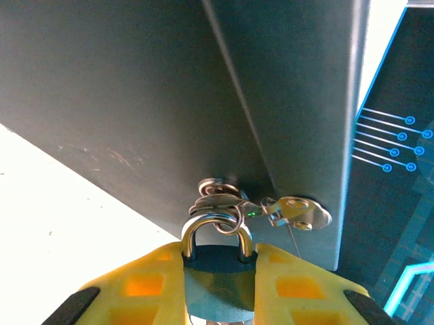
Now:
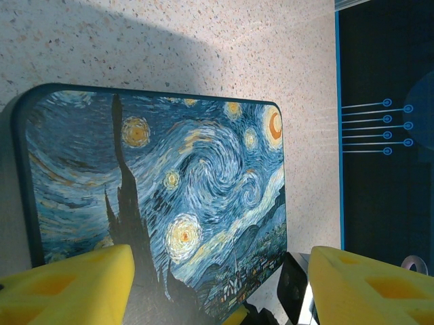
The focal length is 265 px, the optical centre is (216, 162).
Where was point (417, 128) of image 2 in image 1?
[426, 157]
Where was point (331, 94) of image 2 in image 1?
[364, 85]
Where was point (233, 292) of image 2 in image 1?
moved
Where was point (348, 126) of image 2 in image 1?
[359, 130]
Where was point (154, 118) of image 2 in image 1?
out of view
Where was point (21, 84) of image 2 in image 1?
out of view
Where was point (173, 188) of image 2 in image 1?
out of view
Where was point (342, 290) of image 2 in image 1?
on the gripper
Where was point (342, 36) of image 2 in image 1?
[398, 35]
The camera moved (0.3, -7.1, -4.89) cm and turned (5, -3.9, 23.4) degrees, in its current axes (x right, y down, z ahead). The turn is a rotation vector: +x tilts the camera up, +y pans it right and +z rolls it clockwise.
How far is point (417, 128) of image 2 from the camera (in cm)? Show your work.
In image 1: (426, 157)
Lens distortion: small
Without the rotation = (426, 157) rotated by (-5, 3.9, -23.4) degrees = (438, 89)
Shift in y = 89 - 128 = -39 px
Pixels from centre = 89 - 162 = -73 px
Depth = (focal length * move down - pixels from centre * move ahead) / shift = (265 * (-7.1) - (-73) * (-4.89)) / (-39) = (-1881.5 - 356.97) / (-39) = -2238.47 / (-39) = 57.4 cm
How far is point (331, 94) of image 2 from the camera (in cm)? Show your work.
In image 1: (364, 85)
Lens distortion: small
Without the rotation = (364, 85) rotated by (-5, 3.9, -23.4) degrees = (344, 51)
Shift in y = 51 - 94 = -43 px
Pixels from centre = 51 - 162 = -111 px
Depth = (focal length * move down - pixels from centre * move ahead) / shift = (265 * (-7.1) - (-111) * (-4.89)) / (-43) = (-1881.5 - 542.79) / (-43) = -2424.29 / (-43) = 56.4 cm
